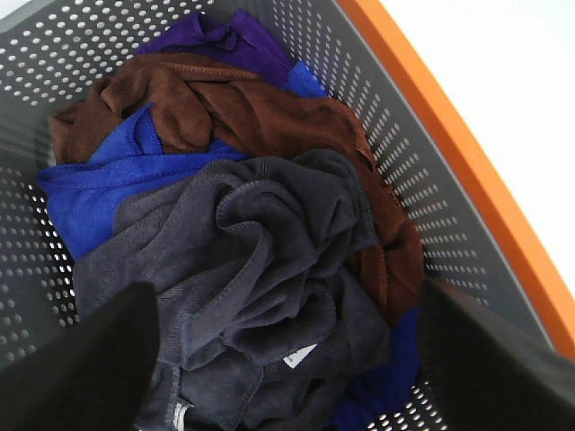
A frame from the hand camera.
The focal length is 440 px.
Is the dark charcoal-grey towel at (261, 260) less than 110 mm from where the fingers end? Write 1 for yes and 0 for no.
0
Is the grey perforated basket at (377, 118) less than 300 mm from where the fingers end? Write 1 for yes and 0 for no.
1
